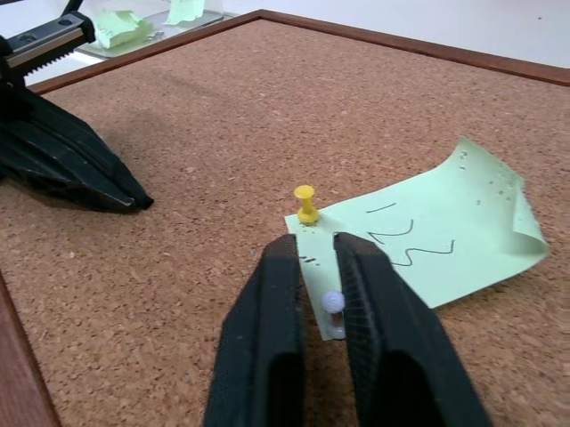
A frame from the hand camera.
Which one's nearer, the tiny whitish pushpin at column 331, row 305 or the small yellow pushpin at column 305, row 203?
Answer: tiny whitish pushpin
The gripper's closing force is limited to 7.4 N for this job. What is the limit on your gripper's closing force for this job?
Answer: 7.4 N
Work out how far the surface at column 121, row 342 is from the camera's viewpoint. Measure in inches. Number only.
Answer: 3.8
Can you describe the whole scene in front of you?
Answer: I see a brown corkboard with a wooden frame, and a pale green paper note with dark squiggles is pinned to it. A yellow pushpin and a whitish pushpin are at one end of the note, and my dark fingers are reaching toward it. Another black gripper is at the left, and more pale green paper lies beyond the board.
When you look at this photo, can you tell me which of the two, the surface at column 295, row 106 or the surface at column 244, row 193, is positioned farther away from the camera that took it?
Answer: surface at column 295, row 106
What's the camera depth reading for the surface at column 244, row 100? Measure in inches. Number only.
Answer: 7.9
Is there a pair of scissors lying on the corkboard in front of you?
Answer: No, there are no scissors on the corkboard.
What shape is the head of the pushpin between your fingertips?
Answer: Round
